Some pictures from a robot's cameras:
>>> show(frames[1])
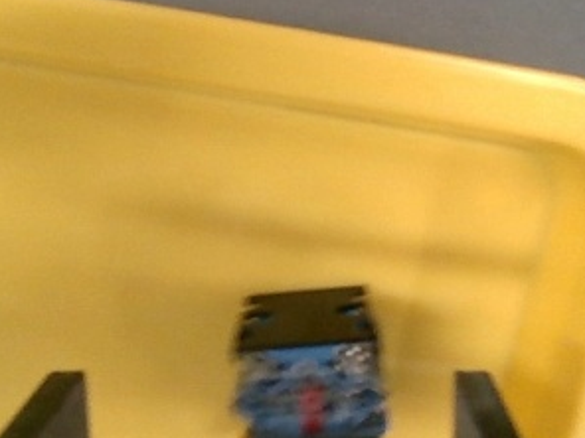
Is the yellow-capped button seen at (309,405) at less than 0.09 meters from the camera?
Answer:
no
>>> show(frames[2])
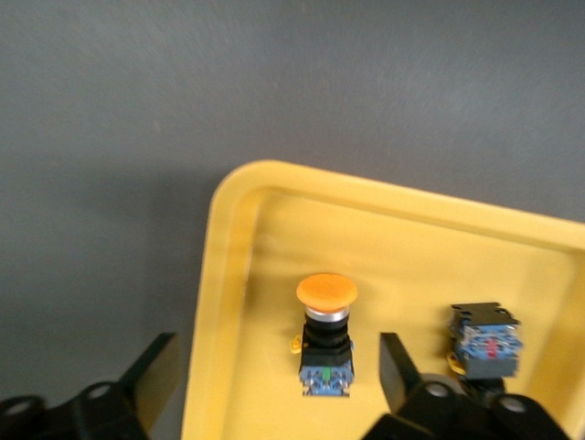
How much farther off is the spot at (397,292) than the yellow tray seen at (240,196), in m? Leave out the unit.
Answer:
0.036
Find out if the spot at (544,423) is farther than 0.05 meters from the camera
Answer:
yes
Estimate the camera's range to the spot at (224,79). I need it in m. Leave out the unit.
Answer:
0.224
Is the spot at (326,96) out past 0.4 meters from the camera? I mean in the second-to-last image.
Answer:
no
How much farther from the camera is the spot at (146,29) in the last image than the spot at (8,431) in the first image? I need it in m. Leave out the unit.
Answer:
0.086
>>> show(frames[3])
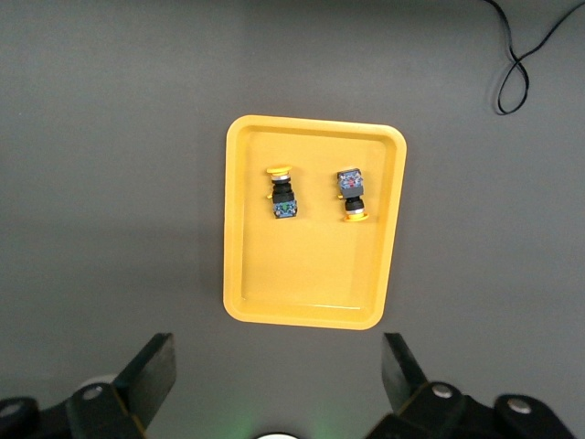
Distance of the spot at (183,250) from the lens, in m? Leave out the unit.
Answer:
0.596
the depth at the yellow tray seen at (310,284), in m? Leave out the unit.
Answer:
0.605
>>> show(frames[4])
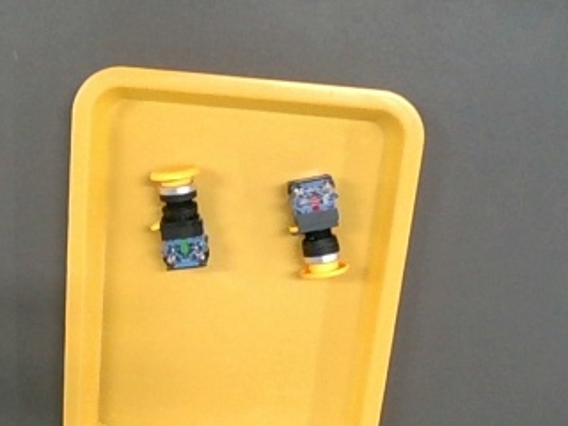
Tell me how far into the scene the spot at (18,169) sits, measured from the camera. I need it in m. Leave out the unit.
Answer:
0.544
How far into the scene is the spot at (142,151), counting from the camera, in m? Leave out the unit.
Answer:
0.549
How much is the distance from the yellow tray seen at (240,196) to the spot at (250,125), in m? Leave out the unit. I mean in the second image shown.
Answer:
0.050
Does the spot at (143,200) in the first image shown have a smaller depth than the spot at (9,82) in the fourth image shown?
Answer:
yes
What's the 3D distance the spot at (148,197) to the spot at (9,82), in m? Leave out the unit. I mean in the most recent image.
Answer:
0.141
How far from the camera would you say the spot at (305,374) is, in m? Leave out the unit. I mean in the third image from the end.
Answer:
0.235
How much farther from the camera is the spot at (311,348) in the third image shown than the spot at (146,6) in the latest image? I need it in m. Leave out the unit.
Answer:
0.102
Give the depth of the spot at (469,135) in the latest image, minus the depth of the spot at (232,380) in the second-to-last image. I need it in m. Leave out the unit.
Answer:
-0.089
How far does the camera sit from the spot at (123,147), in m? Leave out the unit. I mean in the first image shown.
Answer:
0.192
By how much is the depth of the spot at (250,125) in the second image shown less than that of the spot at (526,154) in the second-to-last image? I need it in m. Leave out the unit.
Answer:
0.311
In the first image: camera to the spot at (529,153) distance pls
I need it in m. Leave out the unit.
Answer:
0.187
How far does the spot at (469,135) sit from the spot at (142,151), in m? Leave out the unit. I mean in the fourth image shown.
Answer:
0.258
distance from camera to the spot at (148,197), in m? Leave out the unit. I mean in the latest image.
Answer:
0.555
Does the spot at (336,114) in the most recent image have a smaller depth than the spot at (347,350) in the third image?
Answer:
yes
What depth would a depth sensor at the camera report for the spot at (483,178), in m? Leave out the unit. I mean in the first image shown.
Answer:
0.191
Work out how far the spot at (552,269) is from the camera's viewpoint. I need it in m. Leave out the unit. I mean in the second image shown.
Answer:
0.236
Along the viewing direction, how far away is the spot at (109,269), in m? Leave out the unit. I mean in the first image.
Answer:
0.205
